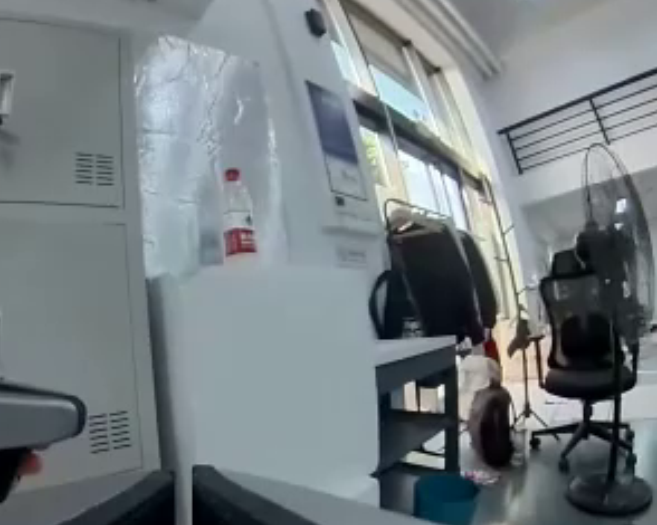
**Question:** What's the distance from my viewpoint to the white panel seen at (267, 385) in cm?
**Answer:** 57.5 centimeters

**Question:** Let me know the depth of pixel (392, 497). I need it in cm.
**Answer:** 120.6 centimeters

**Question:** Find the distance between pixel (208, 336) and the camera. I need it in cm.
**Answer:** 50.5 centimeters

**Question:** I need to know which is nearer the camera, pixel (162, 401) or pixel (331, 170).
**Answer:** Pixel (162, 401)

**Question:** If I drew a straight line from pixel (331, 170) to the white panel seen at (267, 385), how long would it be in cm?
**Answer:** 135.1 centimeters

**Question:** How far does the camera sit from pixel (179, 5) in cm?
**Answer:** 126.8 centimeters

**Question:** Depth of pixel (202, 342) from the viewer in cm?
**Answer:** 49.4 centimeters

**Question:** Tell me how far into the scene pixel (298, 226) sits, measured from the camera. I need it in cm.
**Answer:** 145.5 centimeters

